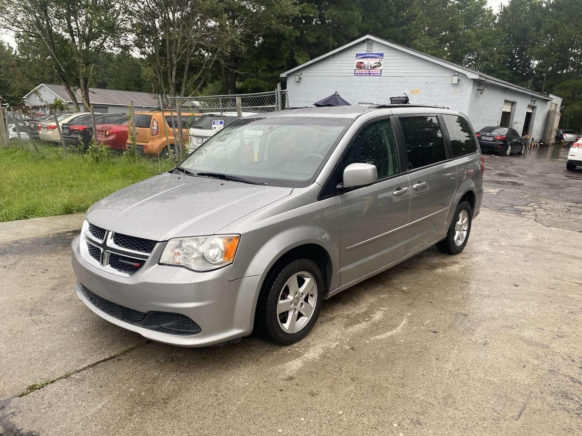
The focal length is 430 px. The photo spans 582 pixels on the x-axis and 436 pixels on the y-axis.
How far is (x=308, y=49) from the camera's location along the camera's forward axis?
2916 centimetres

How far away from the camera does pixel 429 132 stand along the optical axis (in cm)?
458

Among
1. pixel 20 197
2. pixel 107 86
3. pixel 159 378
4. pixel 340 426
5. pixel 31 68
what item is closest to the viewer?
pixel 340 426

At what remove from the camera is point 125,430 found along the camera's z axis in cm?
235

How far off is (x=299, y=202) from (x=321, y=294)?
80 centimetres

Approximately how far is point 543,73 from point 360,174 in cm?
5459

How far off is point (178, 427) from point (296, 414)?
67 cm

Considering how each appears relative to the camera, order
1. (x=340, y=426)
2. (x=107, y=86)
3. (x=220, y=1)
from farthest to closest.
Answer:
1. (x=107, y=86)
2. (x=220, y=1)
3. (x=340, y=426)

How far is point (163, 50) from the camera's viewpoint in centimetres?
2200

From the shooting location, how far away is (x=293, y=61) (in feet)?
93.2

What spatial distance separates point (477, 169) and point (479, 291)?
178cm

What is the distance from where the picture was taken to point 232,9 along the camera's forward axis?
21.6m

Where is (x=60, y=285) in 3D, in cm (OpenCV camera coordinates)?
(-229, 67, 426)

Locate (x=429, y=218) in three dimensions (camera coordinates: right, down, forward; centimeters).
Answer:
(145, 0, 450)

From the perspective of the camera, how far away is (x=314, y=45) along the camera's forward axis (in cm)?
2914

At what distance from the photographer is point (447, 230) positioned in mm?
5058

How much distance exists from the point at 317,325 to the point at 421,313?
968mm

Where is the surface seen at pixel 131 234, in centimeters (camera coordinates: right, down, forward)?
(-104, 11, 281)

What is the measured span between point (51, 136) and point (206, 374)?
14.9m

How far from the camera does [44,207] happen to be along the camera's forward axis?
699cm

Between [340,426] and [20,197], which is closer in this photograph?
[340,426]

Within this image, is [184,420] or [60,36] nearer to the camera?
[184,420]

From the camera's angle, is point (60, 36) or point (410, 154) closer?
point (410, 154)
